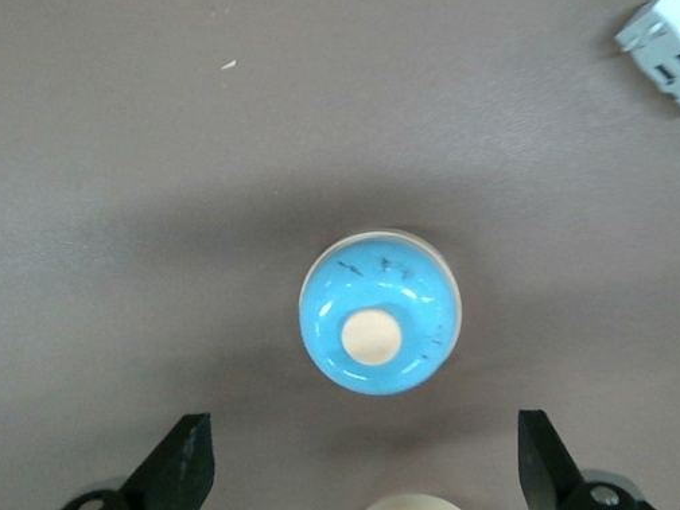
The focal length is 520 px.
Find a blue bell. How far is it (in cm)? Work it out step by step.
Position in the image: (379, 329)
Opposite edges: (301, 319), (459, 306)
Span in pixels = √((459 - 301)² + (319 - 306)²) = 159 px
Actual span ≈ 5.7 cm
Depth = focal length · actual span / span in pixels = 520 · 5.7 / 159 = 18.6 cm
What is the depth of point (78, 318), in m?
0.220
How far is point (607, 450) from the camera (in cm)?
21.5
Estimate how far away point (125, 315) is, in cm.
21.9
